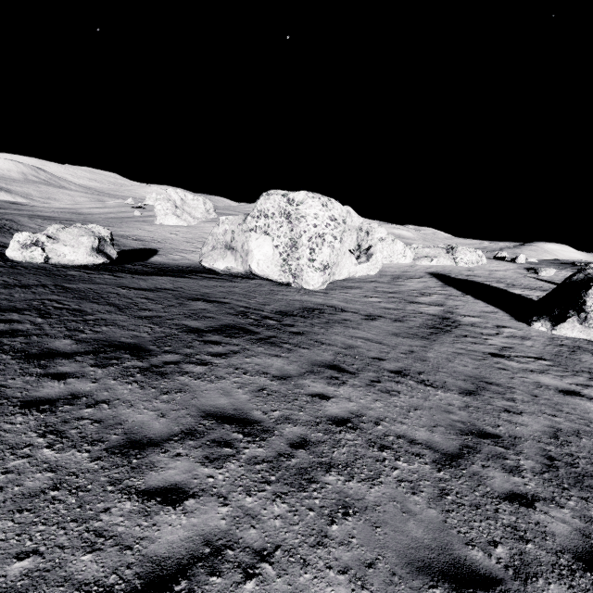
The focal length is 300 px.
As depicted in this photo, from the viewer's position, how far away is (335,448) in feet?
18.4

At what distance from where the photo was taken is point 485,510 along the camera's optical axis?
483cm

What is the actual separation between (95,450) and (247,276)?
22347 mm

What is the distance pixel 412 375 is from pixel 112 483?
8607mm

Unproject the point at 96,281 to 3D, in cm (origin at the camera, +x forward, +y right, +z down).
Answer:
(1562, -1052, -81)

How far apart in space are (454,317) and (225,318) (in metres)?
15.1

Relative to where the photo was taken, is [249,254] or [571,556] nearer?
[571,556]

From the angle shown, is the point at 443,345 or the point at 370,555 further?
the point at 443,345

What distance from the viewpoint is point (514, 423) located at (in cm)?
791

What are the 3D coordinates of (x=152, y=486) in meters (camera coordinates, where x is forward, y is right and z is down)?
(4.13, -2.01, 2.65)

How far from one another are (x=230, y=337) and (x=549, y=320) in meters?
20.7

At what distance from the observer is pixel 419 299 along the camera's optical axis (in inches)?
930

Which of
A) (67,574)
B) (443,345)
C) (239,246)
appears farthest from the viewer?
(239,246)

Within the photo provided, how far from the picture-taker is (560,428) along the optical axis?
8.11 meters

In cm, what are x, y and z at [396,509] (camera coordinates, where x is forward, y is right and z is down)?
(452, 152, 324)

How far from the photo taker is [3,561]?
119 inches

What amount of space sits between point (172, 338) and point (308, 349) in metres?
4.50

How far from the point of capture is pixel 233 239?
1000 inches

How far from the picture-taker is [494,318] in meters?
20.5

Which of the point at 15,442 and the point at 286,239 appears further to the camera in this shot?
the point at 286,239

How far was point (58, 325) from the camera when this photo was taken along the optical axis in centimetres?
886

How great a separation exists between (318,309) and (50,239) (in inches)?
678

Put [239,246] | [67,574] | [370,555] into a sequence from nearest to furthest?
[67,574], [370,555], [239,246]
